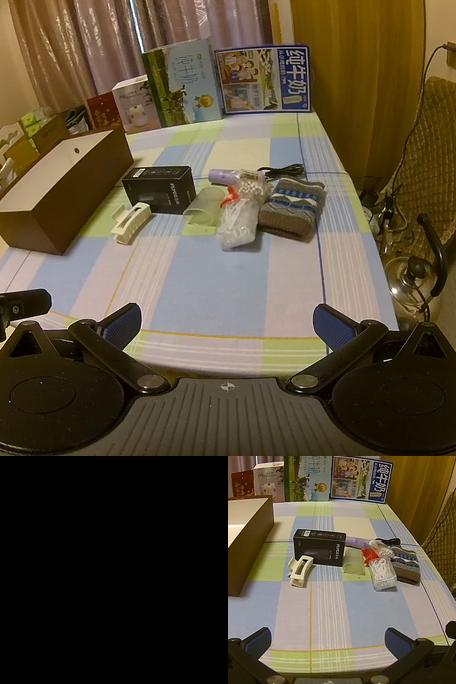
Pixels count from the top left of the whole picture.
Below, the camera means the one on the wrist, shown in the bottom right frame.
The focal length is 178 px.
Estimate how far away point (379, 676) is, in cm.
6.1
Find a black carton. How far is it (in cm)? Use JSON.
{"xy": [319, 548], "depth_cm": 42.4}
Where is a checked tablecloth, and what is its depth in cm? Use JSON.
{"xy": [323, 611], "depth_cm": 36.0}
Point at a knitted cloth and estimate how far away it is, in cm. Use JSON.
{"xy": [406, 566], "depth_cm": 44.1}
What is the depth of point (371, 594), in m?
0.399
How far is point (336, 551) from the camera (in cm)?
42.5
